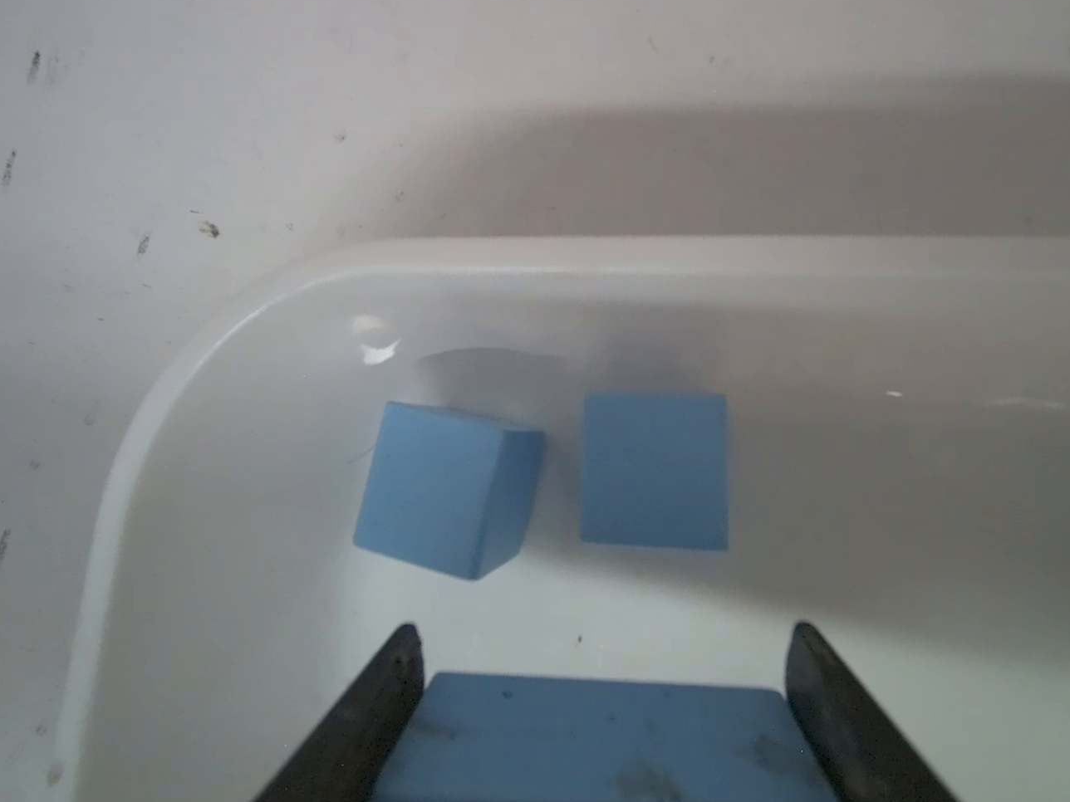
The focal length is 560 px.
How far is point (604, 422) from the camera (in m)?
0.117
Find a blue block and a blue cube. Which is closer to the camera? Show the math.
Blue block: at (518, 756), depth ≈ 7.8 cm
Blue cube: at (650, 437), depth ≈ 11.5 cm
Depths: 7.8 < 11.5
Closer to the camera: blue block
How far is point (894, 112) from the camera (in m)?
0.151
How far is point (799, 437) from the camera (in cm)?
13.8
